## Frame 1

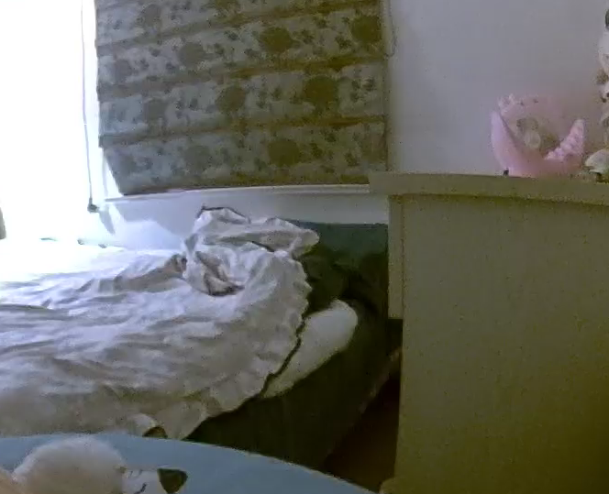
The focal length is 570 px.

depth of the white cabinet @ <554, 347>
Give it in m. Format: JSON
{"value_m": 0.62}

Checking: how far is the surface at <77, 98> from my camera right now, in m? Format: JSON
{"value_m": 2.36}

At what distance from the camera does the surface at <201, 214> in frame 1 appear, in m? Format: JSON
{"value_m": 1.96}

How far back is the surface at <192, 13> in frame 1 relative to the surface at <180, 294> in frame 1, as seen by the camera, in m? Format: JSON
{"value_m": 0.51}

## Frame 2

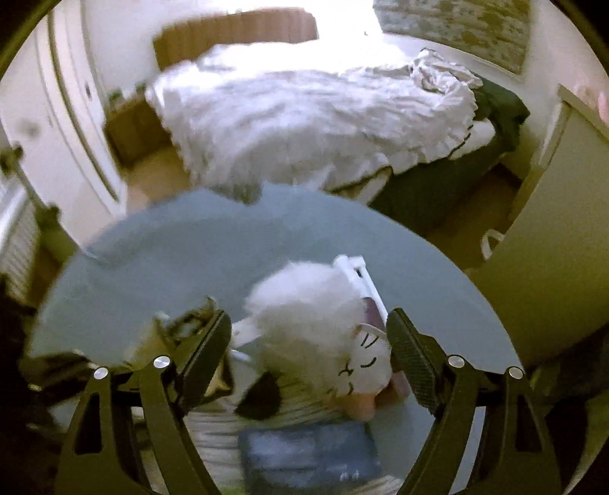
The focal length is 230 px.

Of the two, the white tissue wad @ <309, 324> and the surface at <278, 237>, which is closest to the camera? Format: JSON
{"value": "white tissue wad @ <309, 324>"}

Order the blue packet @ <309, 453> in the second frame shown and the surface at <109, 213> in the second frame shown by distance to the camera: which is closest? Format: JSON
{"value": "blue packet @ <309, 453> in the second frame shown"}

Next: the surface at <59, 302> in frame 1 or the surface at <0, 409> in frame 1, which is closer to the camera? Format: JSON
{"value": "surface at <0, 409> in frame 1"}

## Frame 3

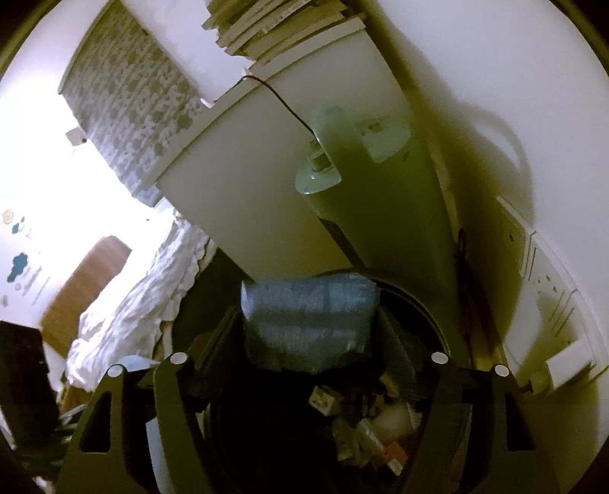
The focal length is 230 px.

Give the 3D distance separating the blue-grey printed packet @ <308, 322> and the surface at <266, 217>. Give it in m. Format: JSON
{"value_m": 0.44}

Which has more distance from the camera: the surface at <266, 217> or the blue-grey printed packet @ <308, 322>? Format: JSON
{"value": "surface at <266, 217>"}

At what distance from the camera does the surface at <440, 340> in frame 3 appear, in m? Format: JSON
{"value_m": 0.15}

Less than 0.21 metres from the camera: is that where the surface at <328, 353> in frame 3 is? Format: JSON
{"value": true}

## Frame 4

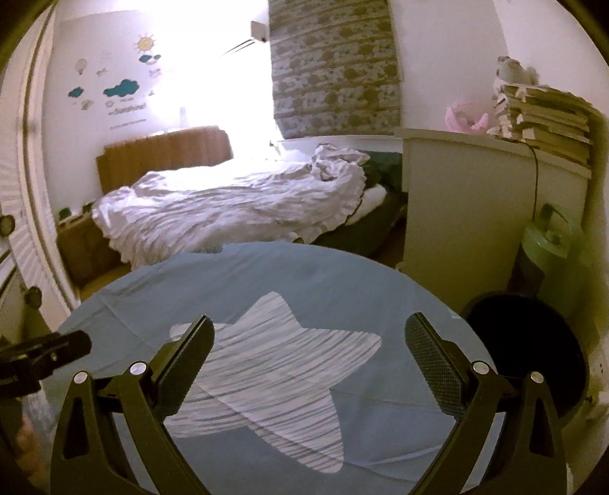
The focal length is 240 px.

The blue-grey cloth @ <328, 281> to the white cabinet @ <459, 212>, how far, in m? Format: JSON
{"value_m": 0.46}

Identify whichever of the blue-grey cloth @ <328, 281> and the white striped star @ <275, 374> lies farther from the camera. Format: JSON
{"value": "blue-grey cloth"}

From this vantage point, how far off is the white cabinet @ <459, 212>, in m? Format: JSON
{"value_m": 0.53}

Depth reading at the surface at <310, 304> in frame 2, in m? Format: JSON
{"value_m": 0.12}

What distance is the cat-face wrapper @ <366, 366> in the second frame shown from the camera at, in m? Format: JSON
{"value_m": 0.11}

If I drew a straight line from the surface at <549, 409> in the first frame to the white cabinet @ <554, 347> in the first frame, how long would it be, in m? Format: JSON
{"value_m": 0.07}

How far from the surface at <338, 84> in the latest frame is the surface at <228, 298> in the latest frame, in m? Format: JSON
{"value_m": 1.98}

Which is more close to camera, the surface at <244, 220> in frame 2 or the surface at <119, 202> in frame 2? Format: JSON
{"value": "surface at <244, 220> in frame 2"}

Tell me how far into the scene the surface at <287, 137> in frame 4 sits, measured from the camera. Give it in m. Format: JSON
{"value_m": 2.11}

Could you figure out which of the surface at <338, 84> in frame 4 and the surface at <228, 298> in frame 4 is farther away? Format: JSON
{"value": "surface at <338, 84> in frame 4"}

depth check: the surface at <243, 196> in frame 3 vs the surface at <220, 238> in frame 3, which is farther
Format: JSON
{"value": "surface at <220, 238> in frame 3"}

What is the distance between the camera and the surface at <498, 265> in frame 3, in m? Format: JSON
{"value_m": 0.32}

